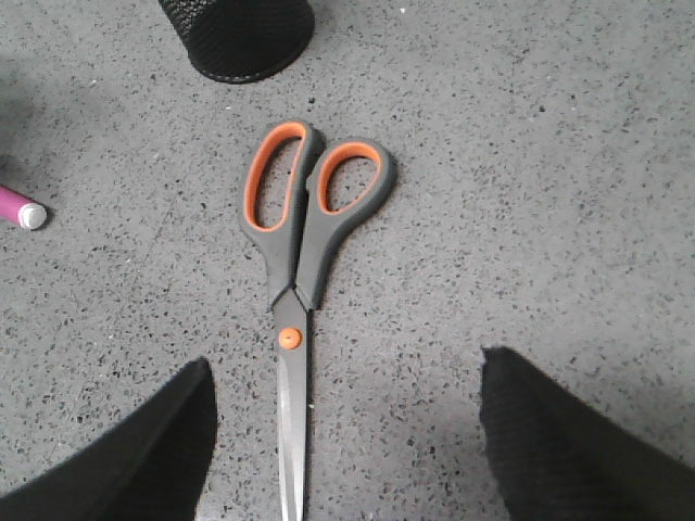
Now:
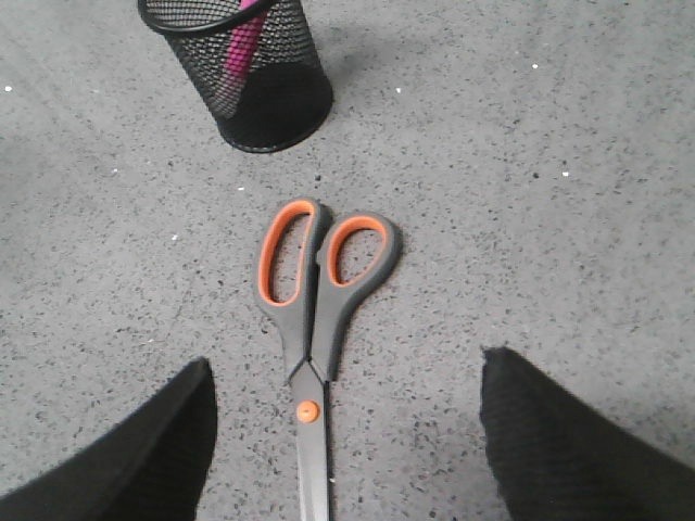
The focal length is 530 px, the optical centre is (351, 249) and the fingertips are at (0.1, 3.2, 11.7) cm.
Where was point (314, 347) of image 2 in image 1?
[299, 275]
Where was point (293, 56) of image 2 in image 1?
out of view
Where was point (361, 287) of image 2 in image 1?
[351, 216]
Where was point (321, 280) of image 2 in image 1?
[310, 208]
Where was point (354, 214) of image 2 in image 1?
[348, 140]
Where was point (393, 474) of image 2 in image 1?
[373, 403]
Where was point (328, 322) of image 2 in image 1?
[315, 251]
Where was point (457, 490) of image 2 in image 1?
[437, 420]
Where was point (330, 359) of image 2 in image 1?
[315, 288]
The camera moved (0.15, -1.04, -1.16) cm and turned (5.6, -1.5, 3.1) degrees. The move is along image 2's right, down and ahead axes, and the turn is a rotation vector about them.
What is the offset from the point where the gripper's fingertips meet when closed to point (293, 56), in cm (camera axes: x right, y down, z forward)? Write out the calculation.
Same point in image 1: out of view, so can't triangulate
Depth by eye ≈ 31.5 cm
Right of the camera = (x - centre x) * depth / focal length = (293 - 351) * 31.5 / 530 = -3.4 cm
Down from the camera = (y - centre y) * depth / focal length = (56 - 249) * 31.5 / 530 = -11.5 cm
Offset = (right, down, depth) - fingertips = (-3.4, -11.5, 31.5) - (0.1, 3.2, 11.7) = (-3.5, -14.7, 19.8) cm
Would closing now pinch that exact spot? no
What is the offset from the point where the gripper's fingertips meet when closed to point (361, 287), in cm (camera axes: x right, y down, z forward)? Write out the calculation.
Same point in image 1: (351, 216)
Lens distortion: small
Corrected for the turn = (351, 216) rotated by (-5.6, 1.5, -3.1) degrees = (364, 267)
Parallax in y = 267 - 287 = -20 px
Pixels from centre = 267 - 249 = 18 px
Depth = (focal length * move down - pixels from centre * move ahead) / parallax = (530 * (-1.04) - 18 * (-1.16)) / (-20) = (-551.2 - (-20.88)) / (-20) = -530.32 / (-20) = 26.5 cm
Right of the camera = (x - centre x) * depth / focal length = (361 - 351) * 26.5 / 530 = 0.5 cm
Down from the camera = (y - centre y) * depth / focal length = (287 - 249) * 26.5 / 530 = 1.9 cm
Offset = (right, down, depth) - fingertips = (0.5, 1.9, 26.5) - (0.1, 3.2, 11.7) = (0.4, -1.3, 14.8) cm
Would closing now pinch that exact spot? no
